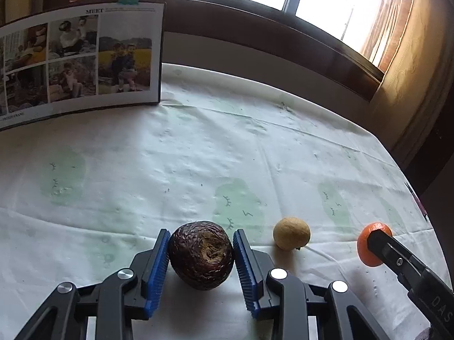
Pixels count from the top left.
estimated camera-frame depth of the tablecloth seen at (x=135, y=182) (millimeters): 164
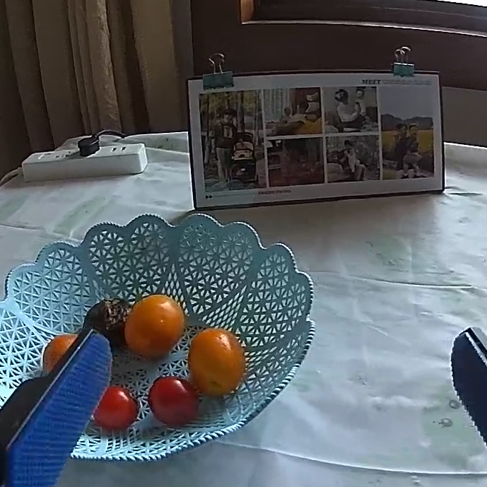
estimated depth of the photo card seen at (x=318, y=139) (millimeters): 476
